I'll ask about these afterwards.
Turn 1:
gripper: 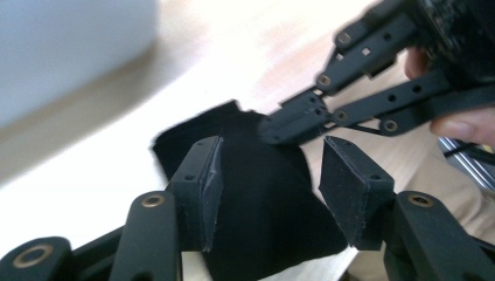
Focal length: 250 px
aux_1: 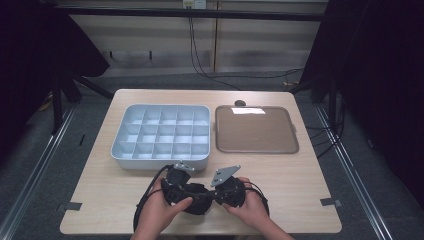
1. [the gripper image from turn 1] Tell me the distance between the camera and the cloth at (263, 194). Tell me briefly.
0.139 metres from the camera.
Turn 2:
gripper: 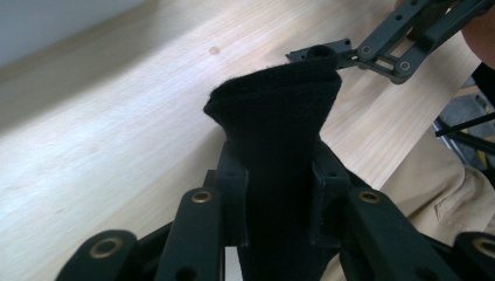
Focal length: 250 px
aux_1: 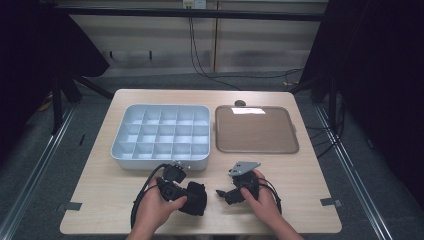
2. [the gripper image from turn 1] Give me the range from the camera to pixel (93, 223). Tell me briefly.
It's roughly 0.134 metres from the lens.
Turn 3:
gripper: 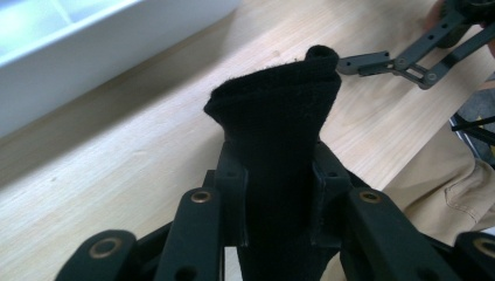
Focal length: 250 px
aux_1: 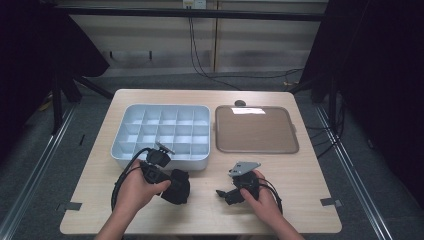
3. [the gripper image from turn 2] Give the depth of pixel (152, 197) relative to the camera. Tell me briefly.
0.136 metres or so.
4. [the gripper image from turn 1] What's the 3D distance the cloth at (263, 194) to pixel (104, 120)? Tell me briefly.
The distance is about 0.103 metres.
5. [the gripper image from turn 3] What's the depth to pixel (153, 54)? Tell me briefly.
Pixel (153, 54) sits about 0.164 metres away.
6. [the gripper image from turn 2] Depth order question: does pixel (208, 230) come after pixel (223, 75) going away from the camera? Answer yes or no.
No
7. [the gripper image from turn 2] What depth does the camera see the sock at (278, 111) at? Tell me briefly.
Around 0.073 metres.
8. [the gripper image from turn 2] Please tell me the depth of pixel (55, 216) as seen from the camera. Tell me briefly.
It's roughly 0.120 metres from the lens.
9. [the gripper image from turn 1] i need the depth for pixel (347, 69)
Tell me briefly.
It's about 0.126 metres away.
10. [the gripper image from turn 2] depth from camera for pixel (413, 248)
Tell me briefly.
About 0.052 metres from the camera.
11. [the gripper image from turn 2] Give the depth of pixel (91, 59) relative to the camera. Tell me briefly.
Estimated at 0.135 metres.
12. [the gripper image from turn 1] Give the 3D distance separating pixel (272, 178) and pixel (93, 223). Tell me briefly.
About 0.099 metres apart.
